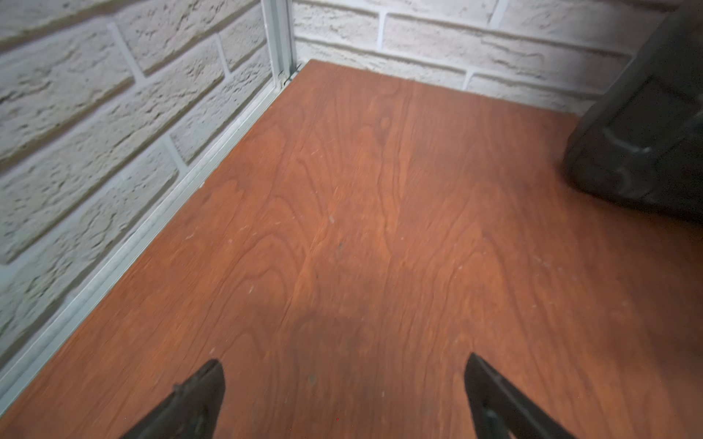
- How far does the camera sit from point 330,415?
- 14 centimeters
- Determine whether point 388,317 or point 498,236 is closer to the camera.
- point 388,317
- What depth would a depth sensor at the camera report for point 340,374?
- 15 centimeters
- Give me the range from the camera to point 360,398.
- 15 centimeters
